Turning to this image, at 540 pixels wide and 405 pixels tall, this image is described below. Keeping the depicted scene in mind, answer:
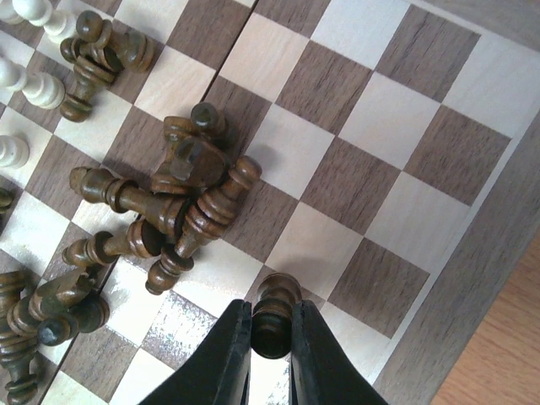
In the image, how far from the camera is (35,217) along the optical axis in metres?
0.156

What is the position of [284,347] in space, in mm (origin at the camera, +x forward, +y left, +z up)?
(86, -4, -38)

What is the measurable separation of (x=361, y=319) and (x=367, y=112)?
0.084 m

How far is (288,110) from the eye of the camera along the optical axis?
0.139m

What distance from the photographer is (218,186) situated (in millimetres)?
131

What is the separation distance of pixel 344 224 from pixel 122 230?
9.8 centimetres

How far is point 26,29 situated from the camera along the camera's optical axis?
159 mm

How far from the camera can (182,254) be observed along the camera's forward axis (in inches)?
5.22

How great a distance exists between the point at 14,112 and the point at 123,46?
0.072 metres

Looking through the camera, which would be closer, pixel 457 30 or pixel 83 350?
pixel 457 30

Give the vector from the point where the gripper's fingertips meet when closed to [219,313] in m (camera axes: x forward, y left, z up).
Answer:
(0.046, 0.023, -0.016)

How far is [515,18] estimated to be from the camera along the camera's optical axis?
12.7 cm

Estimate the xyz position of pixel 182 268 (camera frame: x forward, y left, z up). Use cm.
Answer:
(13.2, 3.5, -2.7)

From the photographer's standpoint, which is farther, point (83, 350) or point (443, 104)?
point (83, 350)

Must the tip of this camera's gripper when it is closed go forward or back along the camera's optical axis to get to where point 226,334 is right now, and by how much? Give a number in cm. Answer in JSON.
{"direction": "back", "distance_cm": 2.8}

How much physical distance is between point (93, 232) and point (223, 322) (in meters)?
0.106

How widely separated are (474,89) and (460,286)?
7.8 cm

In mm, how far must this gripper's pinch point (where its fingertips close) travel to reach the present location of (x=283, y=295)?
14

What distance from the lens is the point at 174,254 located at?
0.435 ft

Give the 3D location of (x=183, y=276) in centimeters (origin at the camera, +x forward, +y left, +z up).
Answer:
(14.4, 3.8, -3.3)

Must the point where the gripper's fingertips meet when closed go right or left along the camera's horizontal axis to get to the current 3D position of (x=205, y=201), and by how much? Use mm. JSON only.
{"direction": "left", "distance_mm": 26}

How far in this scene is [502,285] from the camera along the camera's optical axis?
0.127m

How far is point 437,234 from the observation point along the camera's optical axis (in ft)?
0.426

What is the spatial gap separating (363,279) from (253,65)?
10.1cm

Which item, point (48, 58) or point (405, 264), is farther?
point (48, 58)
